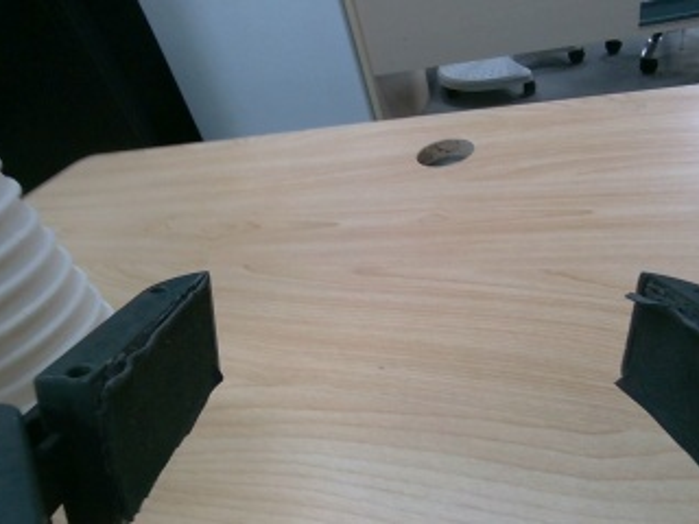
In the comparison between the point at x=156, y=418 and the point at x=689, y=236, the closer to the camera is the point at x=156, y=418.
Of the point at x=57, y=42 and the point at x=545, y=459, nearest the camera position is the point at x=545, y=459.
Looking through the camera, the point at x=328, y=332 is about 27.2 centimetres away.
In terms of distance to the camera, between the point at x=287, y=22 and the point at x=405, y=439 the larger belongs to the point at x=287, y=22.
